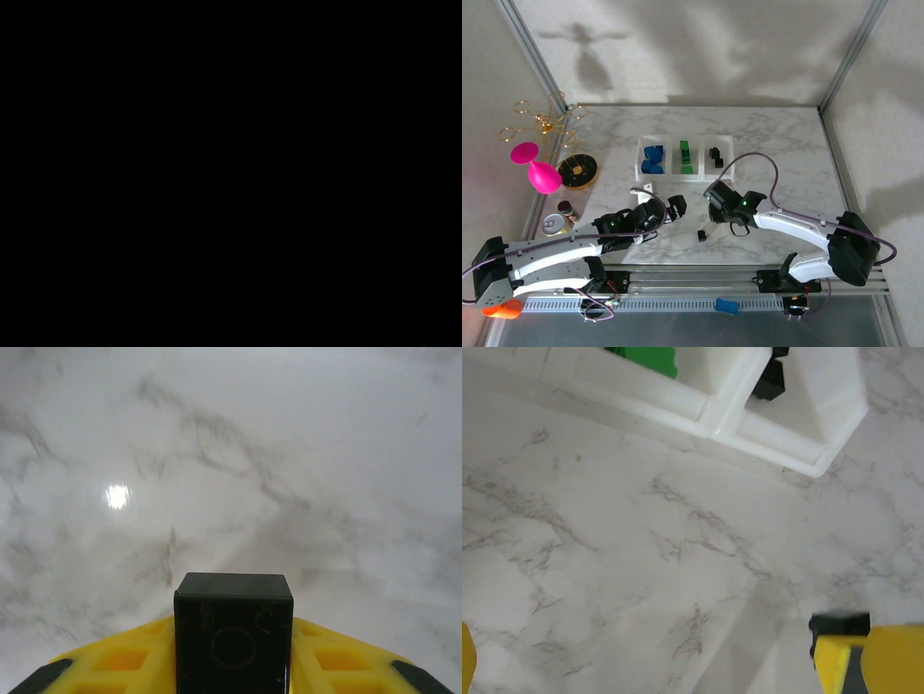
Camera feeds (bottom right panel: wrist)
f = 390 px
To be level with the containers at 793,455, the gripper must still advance 23.2cm.
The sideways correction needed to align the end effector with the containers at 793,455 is 9.9cm right.
